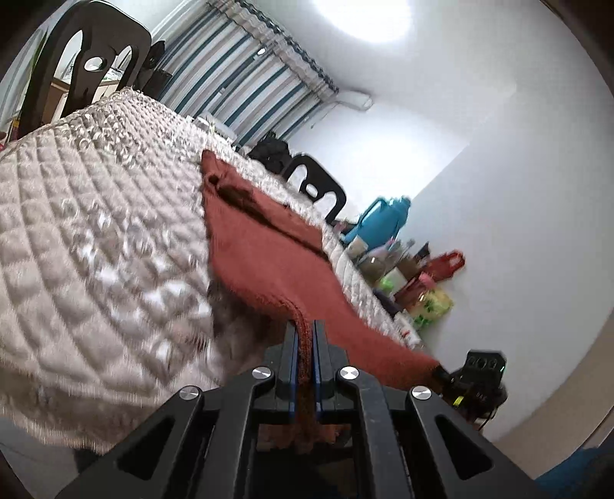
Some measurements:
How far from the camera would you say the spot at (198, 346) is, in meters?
Roughly 0.150 meters.
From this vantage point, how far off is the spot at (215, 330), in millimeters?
Roughly 174 millimeters.
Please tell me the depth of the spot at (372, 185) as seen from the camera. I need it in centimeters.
Roughly 269.8 centimeters.
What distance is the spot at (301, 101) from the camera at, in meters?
Roughly 3.798 meters.
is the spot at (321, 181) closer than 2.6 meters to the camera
Yes.
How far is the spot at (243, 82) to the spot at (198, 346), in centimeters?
Roughly 452.5 centimeters.
